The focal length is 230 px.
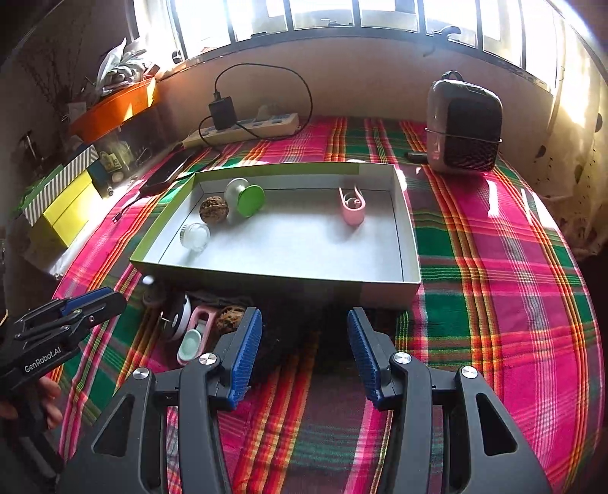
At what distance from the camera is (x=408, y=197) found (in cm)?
23.8

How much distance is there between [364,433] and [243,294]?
12.9 cm

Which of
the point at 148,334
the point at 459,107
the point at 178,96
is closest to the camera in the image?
the point at 148,334

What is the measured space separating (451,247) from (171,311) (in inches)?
9.56

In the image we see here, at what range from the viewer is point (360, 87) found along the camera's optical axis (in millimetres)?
395

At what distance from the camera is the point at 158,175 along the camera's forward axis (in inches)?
13.67

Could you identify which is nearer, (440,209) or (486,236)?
(486,236)

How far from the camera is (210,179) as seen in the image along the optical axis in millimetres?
269

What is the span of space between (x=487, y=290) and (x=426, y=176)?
0.177 m

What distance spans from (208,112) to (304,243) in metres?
0.510

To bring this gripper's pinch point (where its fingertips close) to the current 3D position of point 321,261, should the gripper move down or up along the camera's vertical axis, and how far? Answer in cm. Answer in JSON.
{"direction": "up", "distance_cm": 3.1}

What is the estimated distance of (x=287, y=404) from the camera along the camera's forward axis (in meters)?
0.123

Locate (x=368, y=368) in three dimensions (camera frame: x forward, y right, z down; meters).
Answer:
(0.078, 0.025, 0.042)

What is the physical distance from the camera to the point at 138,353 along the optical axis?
0.152m

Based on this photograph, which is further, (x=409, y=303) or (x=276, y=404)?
(x=409, y=303)

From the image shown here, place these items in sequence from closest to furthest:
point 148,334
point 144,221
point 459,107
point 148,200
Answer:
point 148,334 < point 459,107 < point 144,221 < point 148,200

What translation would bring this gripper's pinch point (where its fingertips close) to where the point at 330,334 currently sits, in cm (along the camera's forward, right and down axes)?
(2.3, 1.8, 1.7)

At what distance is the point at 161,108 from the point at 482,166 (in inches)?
28.43

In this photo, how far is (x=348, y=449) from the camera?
0.099m

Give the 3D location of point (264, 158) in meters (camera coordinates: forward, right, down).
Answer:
(0.338, -0.059, -0.150)

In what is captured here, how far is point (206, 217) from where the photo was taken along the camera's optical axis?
22.6 centimetres

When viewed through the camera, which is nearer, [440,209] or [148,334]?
[148,334]

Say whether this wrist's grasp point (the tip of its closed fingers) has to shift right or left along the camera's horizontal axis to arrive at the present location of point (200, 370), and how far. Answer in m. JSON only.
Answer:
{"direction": "left", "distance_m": 0.037}

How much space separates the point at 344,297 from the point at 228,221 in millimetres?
155

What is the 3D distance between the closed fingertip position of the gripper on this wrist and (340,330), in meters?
0.037

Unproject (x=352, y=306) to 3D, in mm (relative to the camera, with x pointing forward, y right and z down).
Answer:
(157, 35, 36)

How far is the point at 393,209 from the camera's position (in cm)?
22.2
